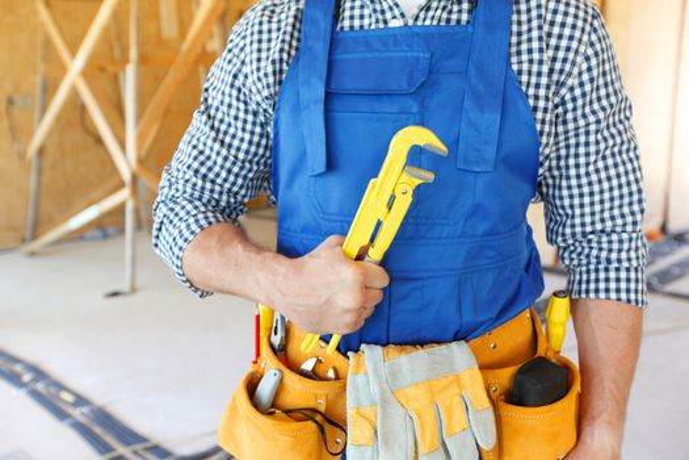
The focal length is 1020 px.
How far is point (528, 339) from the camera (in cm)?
142.4
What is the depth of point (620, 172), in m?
1.342
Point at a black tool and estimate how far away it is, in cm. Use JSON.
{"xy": [540, 383], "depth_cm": 131.4}
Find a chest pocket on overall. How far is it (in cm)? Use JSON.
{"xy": [365, 122], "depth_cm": 130.2}
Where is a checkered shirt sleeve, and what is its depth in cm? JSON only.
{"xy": [596, 179], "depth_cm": 134.3}
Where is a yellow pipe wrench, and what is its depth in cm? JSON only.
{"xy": [386, 205], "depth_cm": 117.7}
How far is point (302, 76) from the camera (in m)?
1.308
